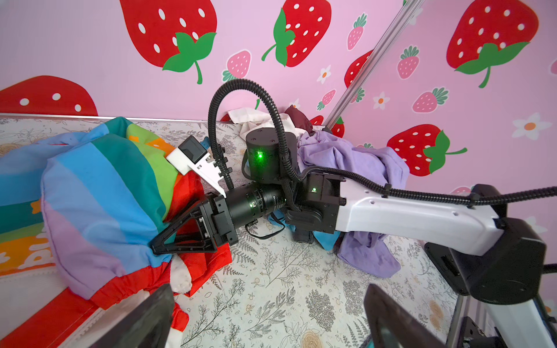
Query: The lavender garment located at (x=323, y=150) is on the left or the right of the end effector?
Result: Right.
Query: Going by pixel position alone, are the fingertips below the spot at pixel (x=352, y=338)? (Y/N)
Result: N.
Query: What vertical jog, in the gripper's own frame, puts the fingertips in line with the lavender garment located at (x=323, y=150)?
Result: Down by 1.8in.
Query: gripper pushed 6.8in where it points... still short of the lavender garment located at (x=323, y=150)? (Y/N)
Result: Y.
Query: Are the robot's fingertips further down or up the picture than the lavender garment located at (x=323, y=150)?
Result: Down.
